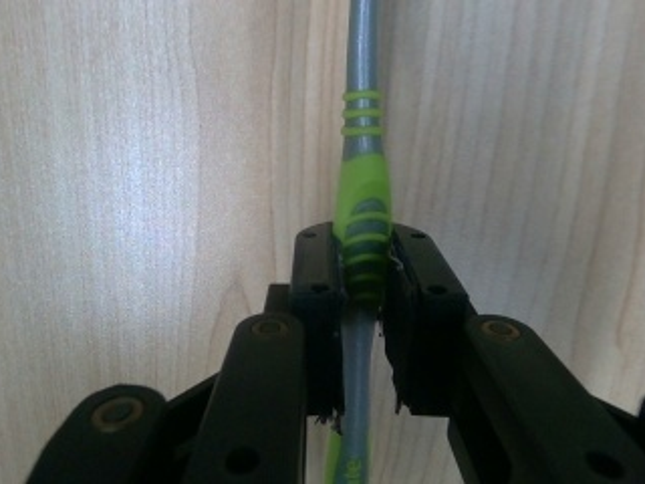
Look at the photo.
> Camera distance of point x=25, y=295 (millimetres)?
Approximately 128 mm.
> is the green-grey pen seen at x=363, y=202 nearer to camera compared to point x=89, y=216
yes
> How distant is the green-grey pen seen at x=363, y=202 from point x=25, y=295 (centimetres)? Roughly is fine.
roughly 11 cm
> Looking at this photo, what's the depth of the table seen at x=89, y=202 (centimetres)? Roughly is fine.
It's about 12 cm away.
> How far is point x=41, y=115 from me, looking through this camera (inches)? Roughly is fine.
Close to 5 in.
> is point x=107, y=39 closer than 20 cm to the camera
yes
